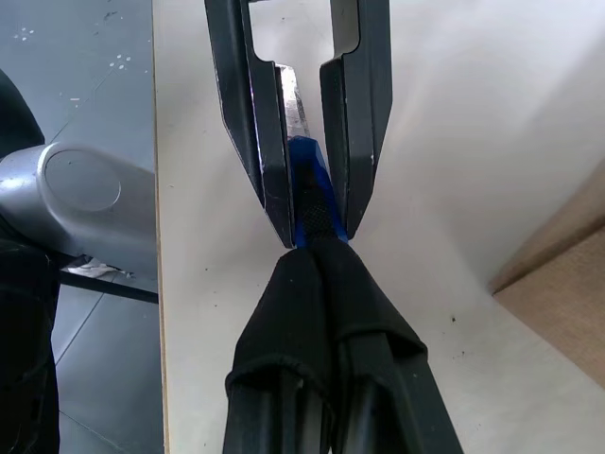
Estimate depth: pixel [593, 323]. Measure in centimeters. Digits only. 10.1
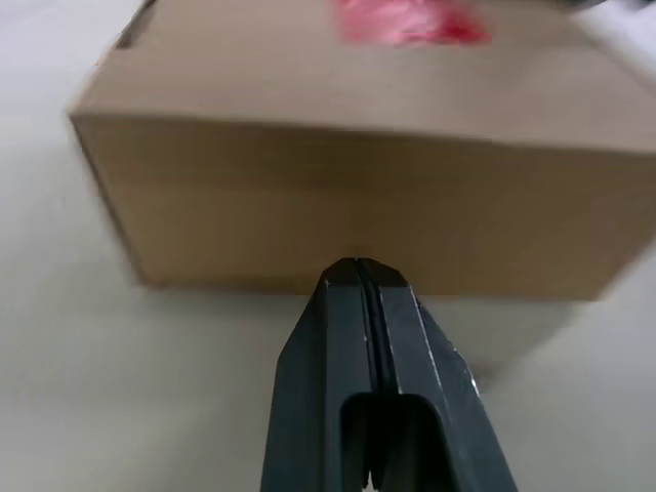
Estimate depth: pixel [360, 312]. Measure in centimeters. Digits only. 6.6
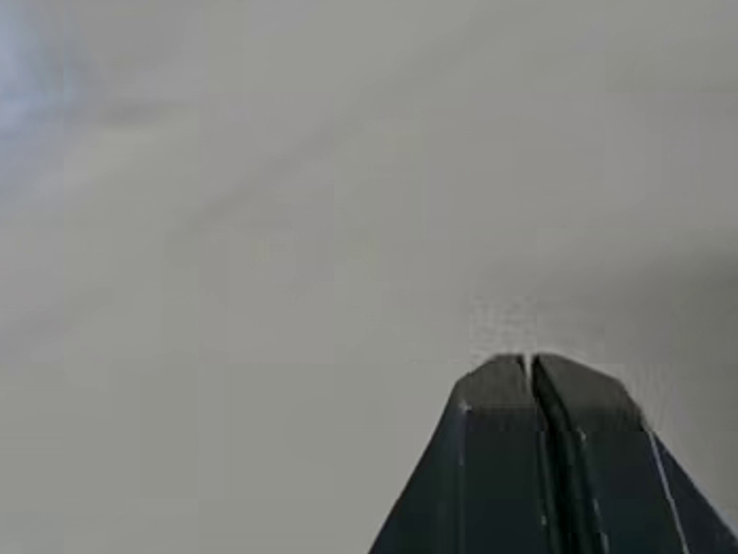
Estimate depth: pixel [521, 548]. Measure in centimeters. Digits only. 6.0
